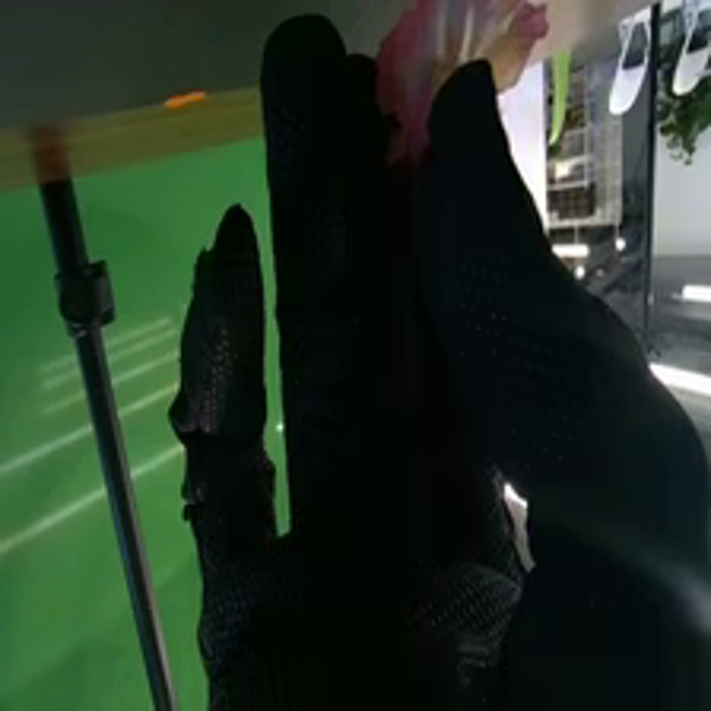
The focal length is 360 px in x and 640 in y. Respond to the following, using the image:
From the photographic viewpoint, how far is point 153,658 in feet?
1.156

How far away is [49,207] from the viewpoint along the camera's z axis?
289mm

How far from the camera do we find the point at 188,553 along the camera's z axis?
110.7 cm

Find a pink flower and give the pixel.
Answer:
[417, 55]

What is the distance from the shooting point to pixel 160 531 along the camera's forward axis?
105.6 cm

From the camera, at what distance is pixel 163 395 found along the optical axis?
103.9 centimetres

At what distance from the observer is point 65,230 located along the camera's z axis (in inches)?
11.60

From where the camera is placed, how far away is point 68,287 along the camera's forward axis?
29.7 cm
